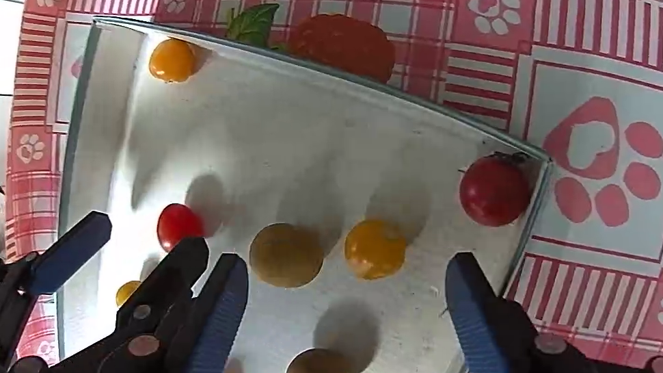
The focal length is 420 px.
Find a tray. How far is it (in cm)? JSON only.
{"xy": [262, 138], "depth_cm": 17.5}
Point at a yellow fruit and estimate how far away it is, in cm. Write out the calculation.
Position in the image: (372, 243)
Edges: (347, 262), (402, 234)
Size in the image = sqrt((402 - 347)^2 + (262 - 234)^2) = 62 px
True size ≈ 2.2 cm
Depth = focal length * true size / size in the image = 420 * 2.2 / 62 = 14.9 cm
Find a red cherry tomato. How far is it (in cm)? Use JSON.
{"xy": [178, 222], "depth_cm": 17.6}
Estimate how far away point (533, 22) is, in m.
0.14
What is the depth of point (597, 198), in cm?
12.8
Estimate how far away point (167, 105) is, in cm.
19.7
